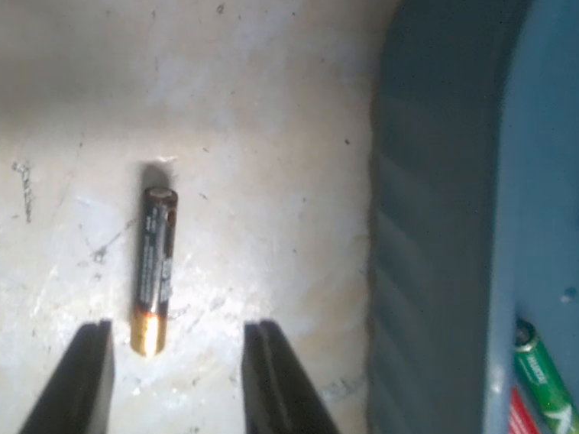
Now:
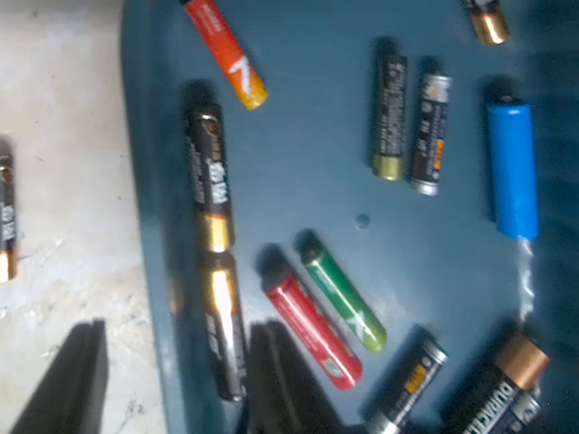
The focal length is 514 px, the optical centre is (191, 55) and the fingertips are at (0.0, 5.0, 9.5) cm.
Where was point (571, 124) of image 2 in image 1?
out of view
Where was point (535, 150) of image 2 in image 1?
out of view
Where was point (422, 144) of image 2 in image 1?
out of view
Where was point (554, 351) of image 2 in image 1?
out of view
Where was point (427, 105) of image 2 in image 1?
out of view
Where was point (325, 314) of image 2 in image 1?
[526, 405]
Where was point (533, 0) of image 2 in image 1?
out of view
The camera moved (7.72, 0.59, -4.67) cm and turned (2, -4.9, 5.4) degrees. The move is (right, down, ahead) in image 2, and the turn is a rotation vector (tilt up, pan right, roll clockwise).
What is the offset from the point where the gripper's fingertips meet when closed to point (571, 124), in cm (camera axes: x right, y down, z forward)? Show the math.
In image 1: out of view, so can't triangulate
Depth by eye ~ 18.6 cm
Right of the camera = (x - centre x) * depth / focal length = (571 - 191) * 18.6 / 514 = 13.8 cm
Down from the camera = (y - centre y) * depth / focal length = (124 - 55) * 18.6 / 514 = 2.5 cm
From the fingertips = (right, down, depth) - fingertips = (13.8, 2.5, 18.6) - (0.0, 5.0, 9.5) = (13.8, -2.5, 9.1) cm
Would the fingertips close on that exact spot? no
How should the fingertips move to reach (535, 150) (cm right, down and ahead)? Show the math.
In image 1: out of view, so can't triangulate
Depth by eye ~ 20.1 cm
Right of the camera ~ 13.5 cm
Down from the camera ~ 3.5 cm
From the fingertips = (right, down, depth) - fingertips = (13.5, 3.5, 20.1) - (0.0, 5.0, 9.5) = (13.5, -1.5, 10.6) cm
Would the fingertips close on that exact spot? no
